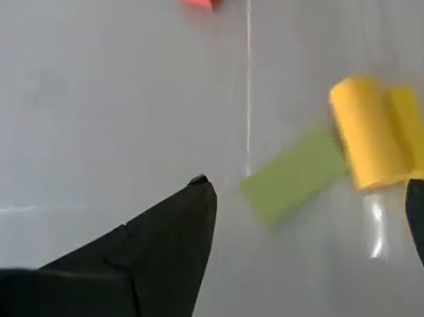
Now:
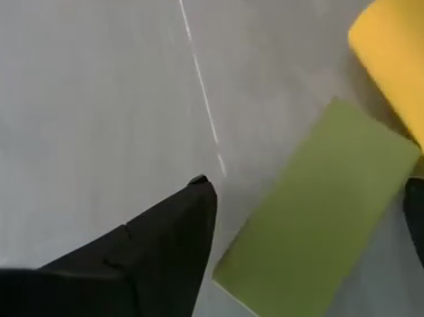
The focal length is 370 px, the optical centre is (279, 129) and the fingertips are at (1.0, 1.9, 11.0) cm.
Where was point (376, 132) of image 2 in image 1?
[325, 147]
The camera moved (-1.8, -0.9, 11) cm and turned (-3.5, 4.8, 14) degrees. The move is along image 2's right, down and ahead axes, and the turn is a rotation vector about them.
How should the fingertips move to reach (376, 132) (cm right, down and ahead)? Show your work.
Same point in image 1: (325, 147)
Lens distortion: small
Corrected for the turn = (325, 147) rotated by (3.5, -4.8, -14) degrees = (294, 117)
Disparity in x = 294 - 376 = -82 px
Pixels from centre = 294 - 279 = 15 px
Depth = (focal length * move right - pixels from centre * move ahead) / disparity = (370 * (-1.8) - 15 * 11) / (-82) = (-666 - 165) / (-82) = -831 / (-82) = 10.1 cm
Right of the camera = (x - centre x) * depth / focal length = (376 - 279) * 10.1 / 370 = 2.6 cm
Down from the camera = (y - centre y) * depth / focal length = (132 - 129) * 10.1 / 370 = 0.1 cm
Offset = (right, down, depth) - fingertips = (2.6, 0.1, 10.1) - (1.0, 1.9, 11.0) = (1.6, -1.8, -0.9) cm
Between the fingers? no
